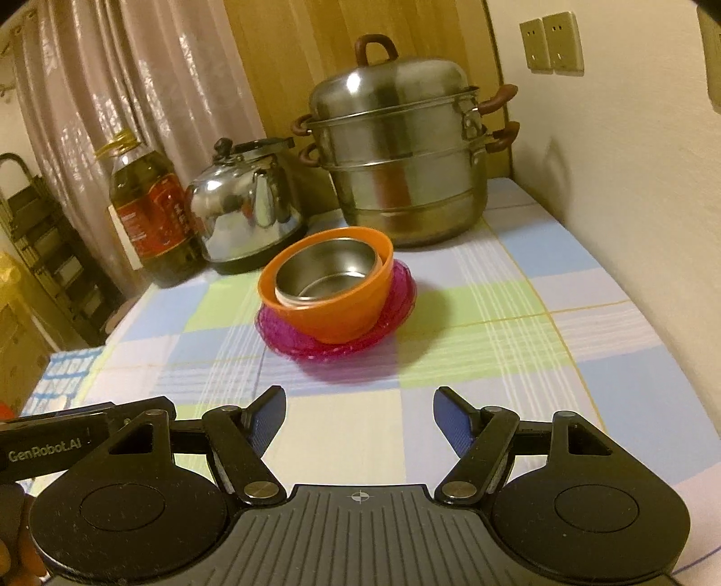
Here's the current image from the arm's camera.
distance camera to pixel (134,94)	45.5 in
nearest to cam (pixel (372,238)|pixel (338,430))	pixel (338,430)
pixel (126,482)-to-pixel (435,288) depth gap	15.0 in
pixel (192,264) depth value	26.3 in
